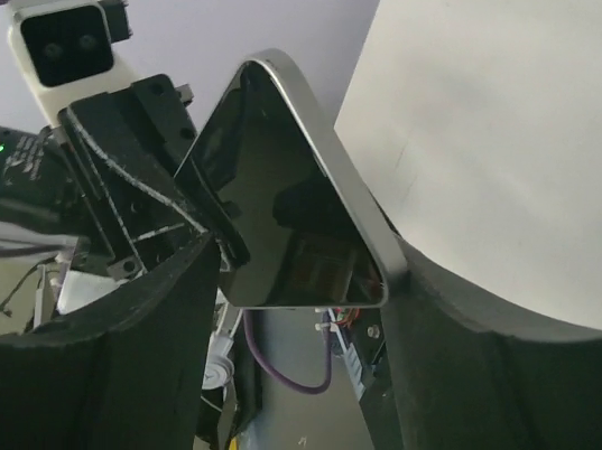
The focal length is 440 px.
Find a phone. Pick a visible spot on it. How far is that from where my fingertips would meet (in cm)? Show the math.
Where the fingertips would meet: pixel (296, 239), depth ≈ 14.9 cm
Phone: pixel (320, 245), depth ≈ 11.9 cm
Forward = object depth - fingertip depth = 11.9 - 14.9 = -3.0 cm
Right of the fingertips ≈ 0.7 cm
Down from the fingertips ≈ -0.2 cm
Straight-line distance = √(forward² + right² + down²) = √((-3.0)² + 0.7² + (-0.2)²) = 3.1 cm
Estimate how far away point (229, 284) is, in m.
0.19
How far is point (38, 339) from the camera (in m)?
0.06
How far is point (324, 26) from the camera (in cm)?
68.0
